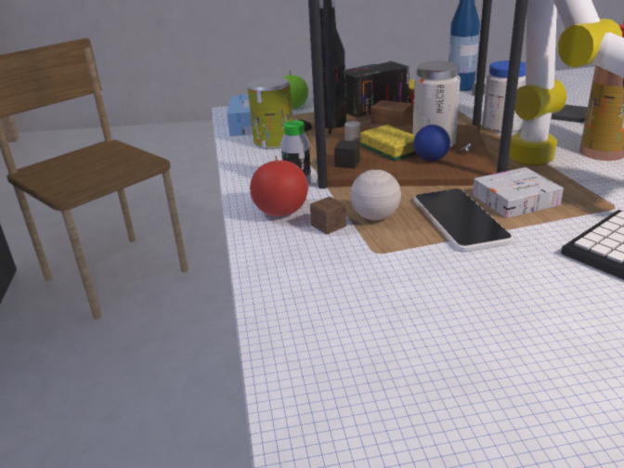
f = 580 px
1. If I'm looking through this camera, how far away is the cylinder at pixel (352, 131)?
Around 99.1 cm.
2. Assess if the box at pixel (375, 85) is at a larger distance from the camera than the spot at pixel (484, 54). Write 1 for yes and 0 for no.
1
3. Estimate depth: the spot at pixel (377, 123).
Around 110.8 cm.
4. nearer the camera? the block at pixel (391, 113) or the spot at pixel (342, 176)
The spot at pixel (342, 176) is in front.
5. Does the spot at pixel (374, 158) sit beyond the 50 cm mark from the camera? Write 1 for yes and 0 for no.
1
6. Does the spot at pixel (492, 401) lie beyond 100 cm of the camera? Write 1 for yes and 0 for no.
0
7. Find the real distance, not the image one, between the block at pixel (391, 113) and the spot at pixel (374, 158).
About 18.8 cm apart.
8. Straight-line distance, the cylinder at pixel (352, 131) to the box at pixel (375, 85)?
Around 19.6 cm, point to point.
